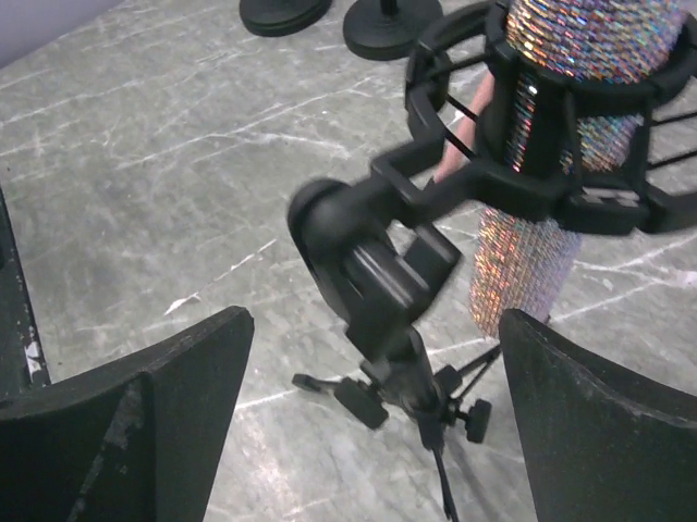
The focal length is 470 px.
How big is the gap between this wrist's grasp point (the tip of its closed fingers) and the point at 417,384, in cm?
5.9

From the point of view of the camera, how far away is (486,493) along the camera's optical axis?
0.913 ft

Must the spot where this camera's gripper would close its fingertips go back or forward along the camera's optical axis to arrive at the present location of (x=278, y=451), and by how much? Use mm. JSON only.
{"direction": "forward", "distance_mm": 176}

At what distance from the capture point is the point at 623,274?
0.318 metres

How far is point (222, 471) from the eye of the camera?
328mm

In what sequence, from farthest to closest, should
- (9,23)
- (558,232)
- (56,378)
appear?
(9,23) > (56,378) > (558,232)

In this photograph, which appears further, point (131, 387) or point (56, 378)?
point (56, 378)

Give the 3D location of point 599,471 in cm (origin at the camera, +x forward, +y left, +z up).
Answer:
(7.3, -4.1, -3.4)

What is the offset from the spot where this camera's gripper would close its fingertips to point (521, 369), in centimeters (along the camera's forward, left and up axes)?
(-2.8, -3.8, -1.1)

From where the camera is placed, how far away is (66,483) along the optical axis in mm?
71

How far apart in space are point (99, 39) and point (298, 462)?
0.614 meters

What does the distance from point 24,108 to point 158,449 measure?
667mm

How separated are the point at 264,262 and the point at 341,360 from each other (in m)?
0.113

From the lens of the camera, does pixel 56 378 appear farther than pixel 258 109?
No

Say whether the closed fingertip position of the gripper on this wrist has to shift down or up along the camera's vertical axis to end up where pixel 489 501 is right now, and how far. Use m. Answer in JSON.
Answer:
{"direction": "down", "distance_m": 0.127}

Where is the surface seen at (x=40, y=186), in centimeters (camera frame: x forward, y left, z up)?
(52.8, 32.5, 7.9)

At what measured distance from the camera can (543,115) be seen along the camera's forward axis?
4.33 inches

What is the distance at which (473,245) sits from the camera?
36.1 cm

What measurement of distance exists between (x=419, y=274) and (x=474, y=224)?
297 mm

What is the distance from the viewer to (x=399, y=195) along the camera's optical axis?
0.100 m

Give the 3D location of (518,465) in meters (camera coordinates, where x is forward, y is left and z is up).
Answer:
(0.281, -0.105, -0.126)

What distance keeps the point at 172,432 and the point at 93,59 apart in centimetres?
67.0

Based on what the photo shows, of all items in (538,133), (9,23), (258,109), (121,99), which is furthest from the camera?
(9,23)

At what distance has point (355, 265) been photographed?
94mm

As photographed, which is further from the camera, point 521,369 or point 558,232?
point 558,232

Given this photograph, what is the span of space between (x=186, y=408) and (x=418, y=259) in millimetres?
62

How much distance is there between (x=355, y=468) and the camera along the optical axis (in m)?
0.306
